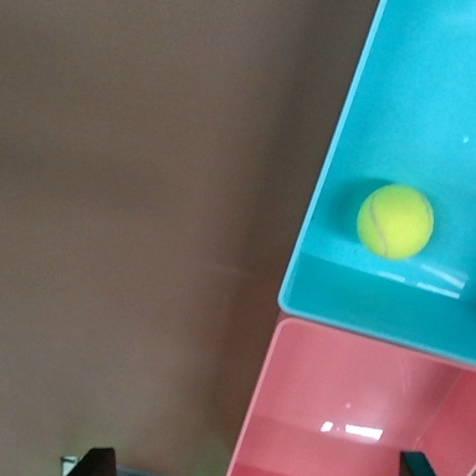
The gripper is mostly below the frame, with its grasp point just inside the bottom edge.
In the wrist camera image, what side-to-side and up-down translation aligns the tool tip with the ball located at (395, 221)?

right 0.098 meters, up 0.086 meters

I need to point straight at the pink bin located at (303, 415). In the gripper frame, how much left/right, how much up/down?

right 0.027 meters, down 0.147 meters

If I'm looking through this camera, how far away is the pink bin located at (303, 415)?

around 0.589 meters

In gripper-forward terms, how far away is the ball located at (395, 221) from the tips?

around 0.248 meters

